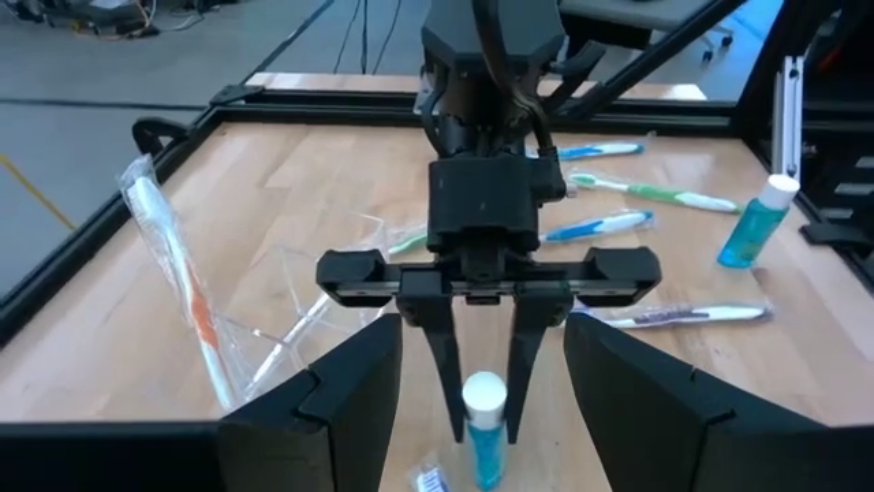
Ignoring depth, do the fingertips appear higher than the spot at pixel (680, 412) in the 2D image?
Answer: yes
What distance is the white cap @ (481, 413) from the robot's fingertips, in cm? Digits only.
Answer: 12.0
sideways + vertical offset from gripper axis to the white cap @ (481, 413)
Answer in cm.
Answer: 0.9 right, 9.1 down
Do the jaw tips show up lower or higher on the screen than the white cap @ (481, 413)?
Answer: higher
